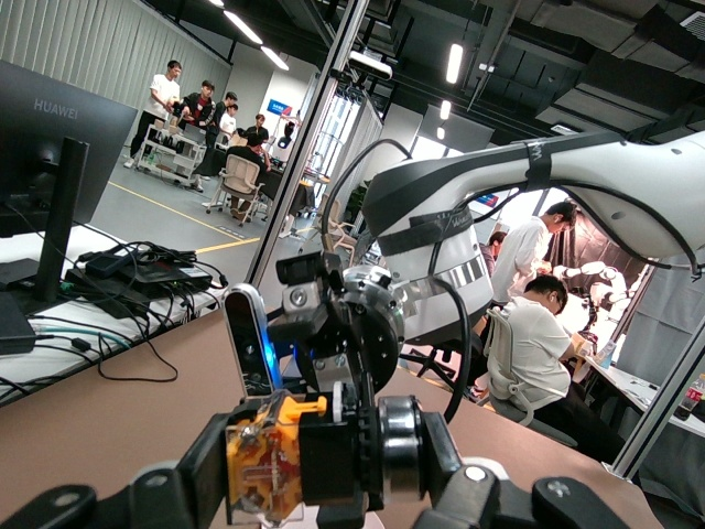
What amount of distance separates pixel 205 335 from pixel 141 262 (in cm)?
28.3

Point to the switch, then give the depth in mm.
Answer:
(266, 463), 137 mm

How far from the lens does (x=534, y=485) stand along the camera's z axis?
4.32 inches

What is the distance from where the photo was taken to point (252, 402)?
0.505ft

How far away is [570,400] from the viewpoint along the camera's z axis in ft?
7.77

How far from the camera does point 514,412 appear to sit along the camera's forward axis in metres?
2.29

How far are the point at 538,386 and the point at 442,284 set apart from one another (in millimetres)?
2125

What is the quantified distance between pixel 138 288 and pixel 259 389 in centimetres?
89.5

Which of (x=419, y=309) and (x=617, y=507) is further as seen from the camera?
(x=617, y=507)

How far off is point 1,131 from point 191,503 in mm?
856

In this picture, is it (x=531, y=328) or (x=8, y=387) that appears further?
(x=531, y=328)

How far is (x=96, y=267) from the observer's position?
99.1cm

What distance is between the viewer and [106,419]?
24.88 inches

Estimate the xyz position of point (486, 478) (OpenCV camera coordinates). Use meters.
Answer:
(0.033, 0.054, 0.109)

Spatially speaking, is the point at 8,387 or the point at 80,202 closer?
the point at 8,387

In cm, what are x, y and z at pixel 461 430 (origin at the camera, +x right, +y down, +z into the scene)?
(26.0, 40.0, 105.8)

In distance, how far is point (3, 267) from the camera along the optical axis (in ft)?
2.88

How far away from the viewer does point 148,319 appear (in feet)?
3.15
